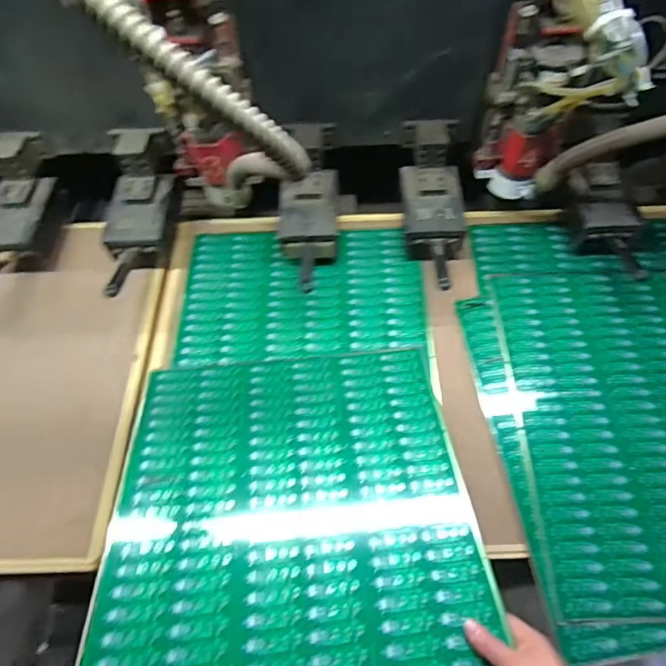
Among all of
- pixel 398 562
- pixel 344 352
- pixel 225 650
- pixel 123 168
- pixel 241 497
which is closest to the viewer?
pixel 225 650

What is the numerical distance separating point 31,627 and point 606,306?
1.099 metres

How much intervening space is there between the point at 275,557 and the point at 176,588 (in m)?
0.111

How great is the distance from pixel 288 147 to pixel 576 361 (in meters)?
0.568

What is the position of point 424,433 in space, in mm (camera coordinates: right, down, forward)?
(134, 146, 658)

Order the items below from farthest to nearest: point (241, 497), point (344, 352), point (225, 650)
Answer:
1. point (344, 352)
2. point (241, 497)
3. point (225, 650)

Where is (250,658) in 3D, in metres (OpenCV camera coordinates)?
(-0.085, 0.335, 0.466)

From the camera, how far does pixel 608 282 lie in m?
0.821

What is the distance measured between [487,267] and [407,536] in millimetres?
522

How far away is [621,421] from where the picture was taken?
0.682 meters

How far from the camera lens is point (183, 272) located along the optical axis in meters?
0.886

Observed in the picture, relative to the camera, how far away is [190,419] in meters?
0.680

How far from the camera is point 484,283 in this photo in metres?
0.838

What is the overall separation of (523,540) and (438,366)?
0.933ft

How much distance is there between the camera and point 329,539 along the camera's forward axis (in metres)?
0.556

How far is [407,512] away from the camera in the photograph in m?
0.587

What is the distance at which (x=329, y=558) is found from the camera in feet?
1.770

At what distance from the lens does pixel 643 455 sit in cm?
65.1

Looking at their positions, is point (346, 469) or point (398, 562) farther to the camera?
point (346, 469)

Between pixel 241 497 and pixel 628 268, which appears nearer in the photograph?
pixel 241 497

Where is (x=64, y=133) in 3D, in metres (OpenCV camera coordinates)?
(-0.499, -0.371, 0.889)

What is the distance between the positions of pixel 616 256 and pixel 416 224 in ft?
1.200

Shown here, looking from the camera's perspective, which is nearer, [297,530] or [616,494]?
[297,530]
